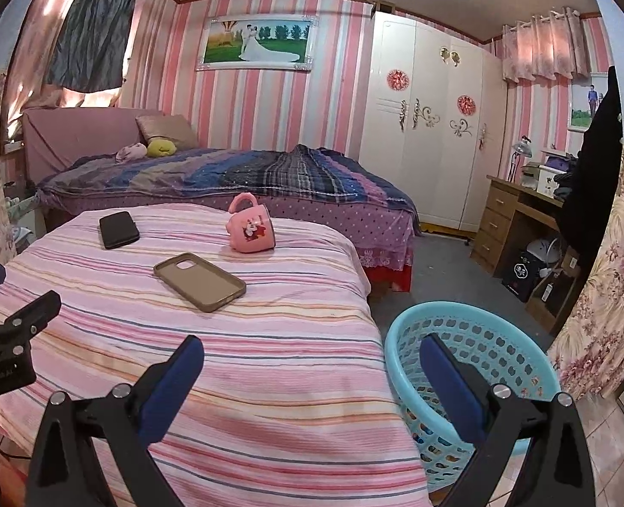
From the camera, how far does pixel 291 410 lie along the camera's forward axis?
19.0 centimetres

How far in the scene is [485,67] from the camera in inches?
70.50

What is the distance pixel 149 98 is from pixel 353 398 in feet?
10.996

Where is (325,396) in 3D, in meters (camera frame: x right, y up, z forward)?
(0.012, -0.123, 0.204)

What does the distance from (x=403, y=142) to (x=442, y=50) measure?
3.735 ft

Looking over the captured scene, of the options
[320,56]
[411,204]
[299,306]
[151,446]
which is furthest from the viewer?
[320,56]

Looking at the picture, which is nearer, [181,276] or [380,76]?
[181,276]

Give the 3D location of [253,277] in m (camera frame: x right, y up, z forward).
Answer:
(-0.084, -0.035, 0.369)

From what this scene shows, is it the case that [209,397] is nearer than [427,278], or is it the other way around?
[209,397]

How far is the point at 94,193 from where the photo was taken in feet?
3.061

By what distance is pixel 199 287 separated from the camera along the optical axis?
332mm

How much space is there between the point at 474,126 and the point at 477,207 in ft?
2.828

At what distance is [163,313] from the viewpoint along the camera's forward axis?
0.896ft

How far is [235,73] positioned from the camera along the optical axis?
93.83 inches

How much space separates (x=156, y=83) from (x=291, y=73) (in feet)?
5.291

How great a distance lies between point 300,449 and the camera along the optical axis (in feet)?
0.516

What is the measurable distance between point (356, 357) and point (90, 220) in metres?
0.658

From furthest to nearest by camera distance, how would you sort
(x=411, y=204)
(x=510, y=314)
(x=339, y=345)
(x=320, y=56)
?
(x=320, y=56) > (x=510, y=314) > (x=411, y=204) > (x=339, y=345)

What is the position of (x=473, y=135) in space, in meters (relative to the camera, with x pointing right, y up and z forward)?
(1.620, 1.190, 2.102)

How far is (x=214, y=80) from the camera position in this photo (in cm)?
239.6

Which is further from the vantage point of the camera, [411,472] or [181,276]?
[181,276]

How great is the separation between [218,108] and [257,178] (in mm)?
2185

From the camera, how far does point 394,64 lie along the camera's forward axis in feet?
6.136
